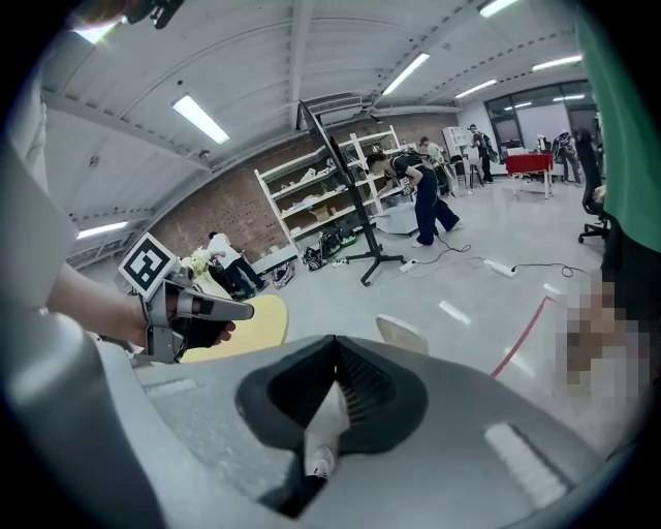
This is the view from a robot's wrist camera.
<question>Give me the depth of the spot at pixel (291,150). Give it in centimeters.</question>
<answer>294 cm.</answer>
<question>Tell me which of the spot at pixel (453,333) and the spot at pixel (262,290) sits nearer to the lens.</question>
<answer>The spot at pixel (453,333).</answer>
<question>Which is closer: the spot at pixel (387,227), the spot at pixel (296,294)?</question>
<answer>The spot at pixel (296,294).</answer>
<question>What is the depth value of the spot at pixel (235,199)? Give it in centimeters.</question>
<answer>296 cm.</answer>
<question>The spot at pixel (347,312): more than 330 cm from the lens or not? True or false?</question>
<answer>False.</answer>
